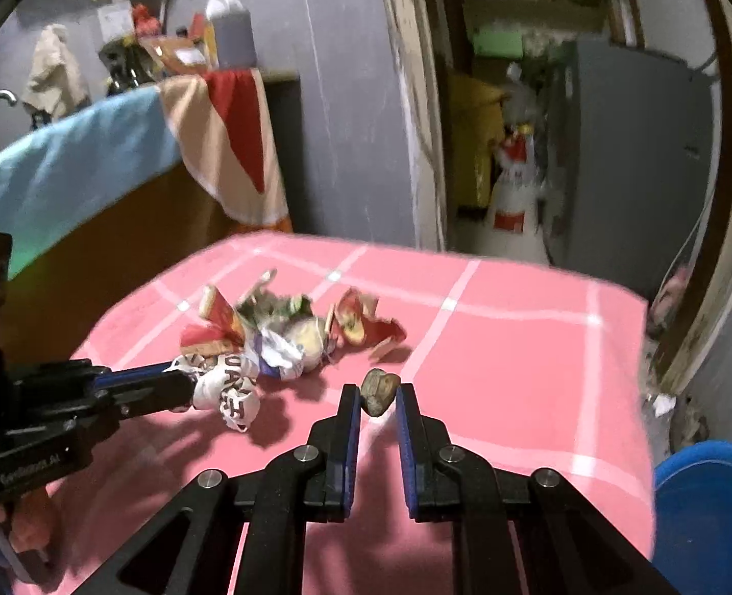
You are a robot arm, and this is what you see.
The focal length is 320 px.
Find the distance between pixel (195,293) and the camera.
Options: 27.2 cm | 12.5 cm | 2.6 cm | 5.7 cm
27.2 cm
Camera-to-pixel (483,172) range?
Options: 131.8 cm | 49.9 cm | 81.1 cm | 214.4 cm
131.8 cm
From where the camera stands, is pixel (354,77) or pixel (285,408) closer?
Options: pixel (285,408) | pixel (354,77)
pixel (285,408)
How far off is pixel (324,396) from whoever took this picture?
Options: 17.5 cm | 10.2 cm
17.5 cm
